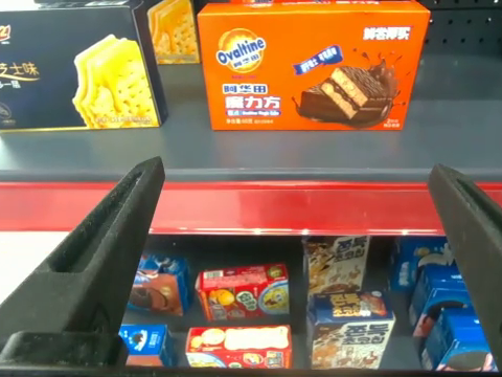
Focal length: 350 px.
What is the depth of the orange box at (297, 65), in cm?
28.0
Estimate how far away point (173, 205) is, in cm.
26.1
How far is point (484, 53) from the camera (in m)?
0.483
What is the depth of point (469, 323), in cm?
45.8
